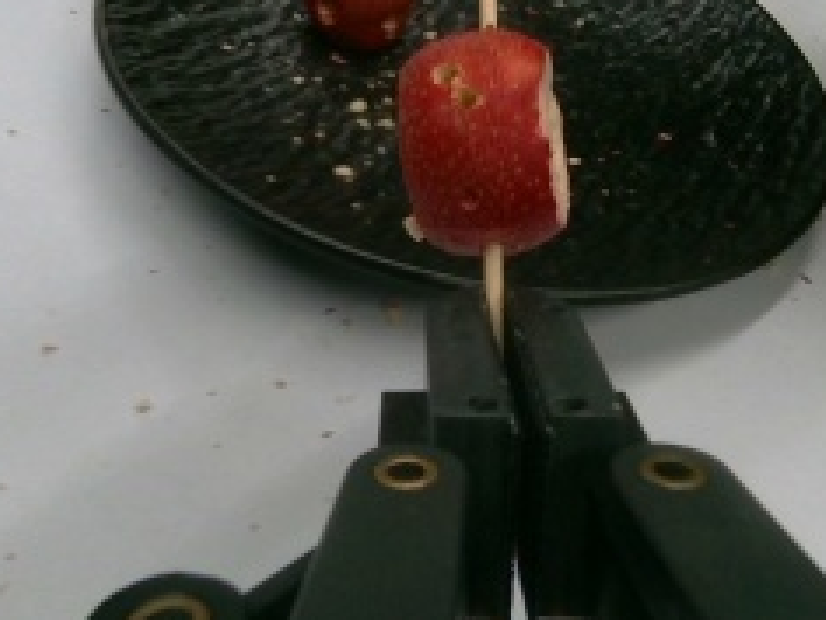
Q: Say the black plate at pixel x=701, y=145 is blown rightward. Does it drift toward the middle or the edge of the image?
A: the edge
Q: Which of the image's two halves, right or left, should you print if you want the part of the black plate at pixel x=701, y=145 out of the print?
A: left
